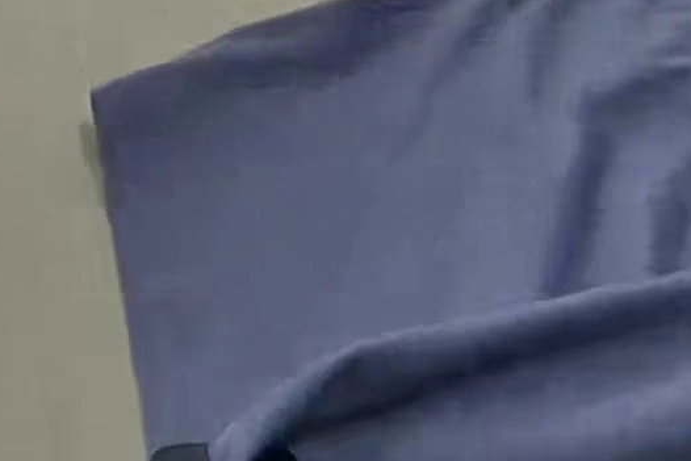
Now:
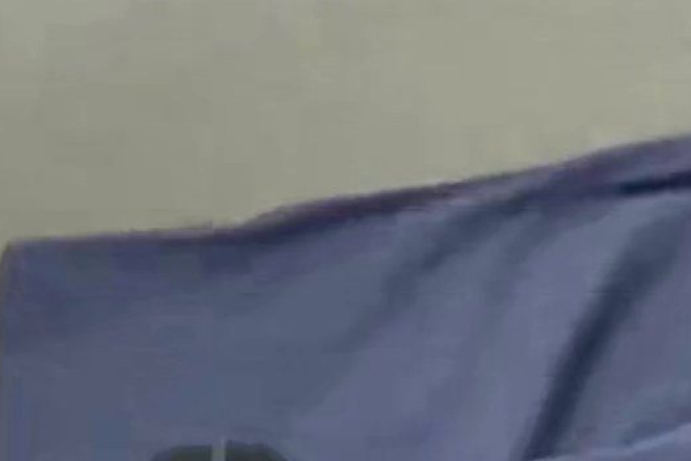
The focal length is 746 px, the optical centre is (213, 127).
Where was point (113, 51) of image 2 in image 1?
[125, 25]
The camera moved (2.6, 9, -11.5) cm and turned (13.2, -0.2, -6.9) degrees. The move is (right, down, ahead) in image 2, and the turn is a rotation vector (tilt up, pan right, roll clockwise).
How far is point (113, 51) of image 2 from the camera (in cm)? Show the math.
Match in image 1: (125, 25)
Lens distortion: small
With the camera's turn undone = (125, 25) rotated by (-13.2, 0.2, 6.9) degrees = (131, 188)
Shift in y = 188 − 51 = 137 px
Pixels from centre = 188 − 127 = 61 px
Depth = (focal length × move down − pixels from centre × move ahead) ÷ shift = (746 × 9 − 61 × (-11.5)) ÷ 137 = (6714 − (-701.5)) ÷ 137 = 7415.5 ÷ 137 = 54.1 cm
